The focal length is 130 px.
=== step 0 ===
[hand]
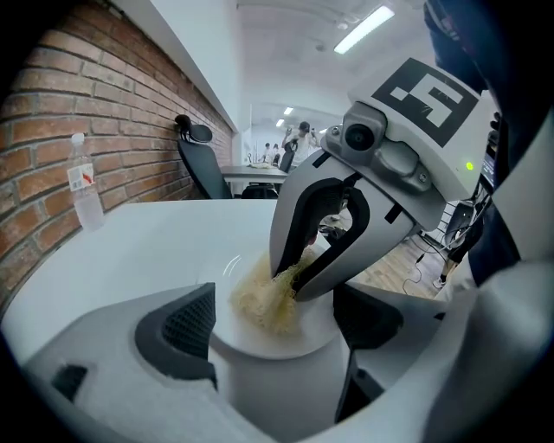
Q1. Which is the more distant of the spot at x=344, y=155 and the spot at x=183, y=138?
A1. That's the spot at x=183, y=138.

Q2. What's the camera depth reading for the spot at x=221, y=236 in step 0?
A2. Its depth is about 21.5cm.

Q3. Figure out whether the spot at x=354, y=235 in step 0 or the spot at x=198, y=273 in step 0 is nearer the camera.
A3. The spot at x=354, y=235 in step 0, I think.

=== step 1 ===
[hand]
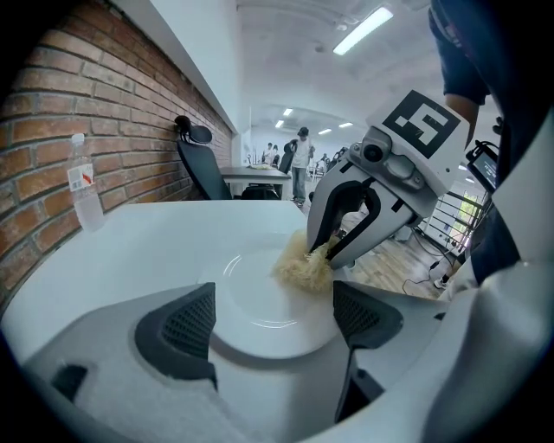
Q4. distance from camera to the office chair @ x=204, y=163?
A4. It's roughly 70.8cm from the lens.

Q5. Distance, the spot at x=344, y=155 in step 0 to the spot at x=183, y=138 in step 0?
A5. Around 93.7cm.

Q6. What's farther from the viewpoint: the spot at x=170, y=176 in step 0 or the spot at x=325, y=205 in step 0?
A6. The spot at x=170, y=176 in step 0 is deeper.

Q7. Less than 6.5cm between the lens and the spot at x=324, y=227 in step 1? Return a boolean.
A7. false

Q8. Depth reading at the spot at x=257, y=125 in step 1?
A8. Roughly 314.8cm from the viewpoint.

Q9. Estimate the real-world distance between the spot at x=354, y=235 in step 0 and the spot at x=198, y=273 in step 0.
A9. Looks like 17.6cm.

